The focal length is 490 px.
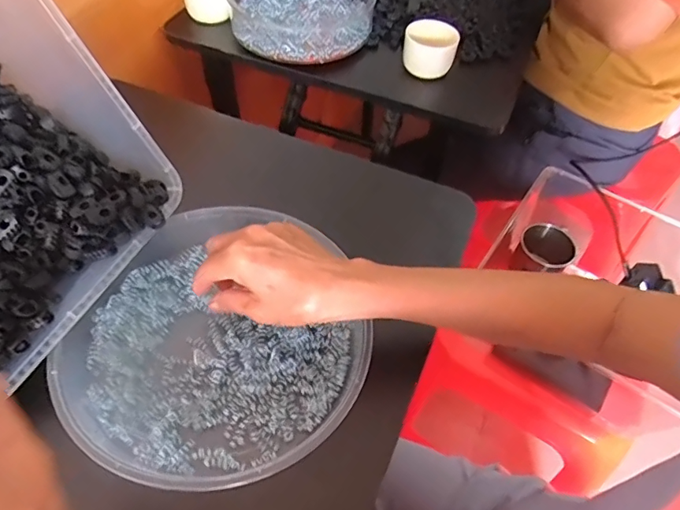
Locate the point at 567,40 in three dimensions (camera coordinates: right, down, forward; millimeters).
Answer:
(366, -345, 789)

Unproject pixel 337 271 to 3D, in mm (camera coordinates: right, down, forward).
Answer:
(-2, 12, 345)

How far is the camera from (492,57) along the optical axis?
27.01 inches

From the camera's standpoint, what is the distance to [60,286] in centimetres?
39.0

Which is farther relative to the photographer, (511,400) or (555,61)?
(555,61)

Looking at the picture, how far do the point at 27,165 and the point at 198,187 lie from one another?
6.52 inches

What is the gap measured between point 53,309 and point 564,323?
0.381 metres

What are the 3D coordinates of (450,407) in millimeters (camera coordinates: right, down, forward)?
(247, 340, 1096)

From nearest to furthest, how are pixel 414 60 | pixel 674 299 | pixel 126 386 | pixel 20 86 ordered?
pixel 674 299
pixel 126 386
pixel 20 86
pixel 414 60

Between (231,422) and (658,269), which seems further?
(658,269)

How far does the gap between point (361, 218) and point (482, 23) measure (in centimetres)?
43.4

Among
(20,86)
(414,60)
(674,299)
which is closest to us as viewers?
(674,299)

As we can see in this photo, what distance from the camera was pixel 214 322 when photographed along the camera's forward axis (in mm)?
410

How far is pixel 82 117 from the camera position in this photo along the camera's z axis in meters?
0.417

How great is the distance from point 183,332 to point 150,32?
50.0 cm

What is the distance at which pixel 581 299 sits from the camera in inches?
13.96

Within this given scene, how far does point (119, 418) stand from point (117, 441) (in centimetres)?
1.6

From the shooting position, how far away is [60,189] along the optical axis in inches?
15.39

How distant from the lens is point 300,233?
0.376 m

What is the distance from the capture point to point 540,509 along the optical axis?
43.8 cm

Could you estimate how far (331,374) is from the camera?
0.382m

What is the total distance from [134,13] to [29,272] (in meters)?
0.456

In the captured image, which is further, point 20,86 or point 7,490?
point 20,86
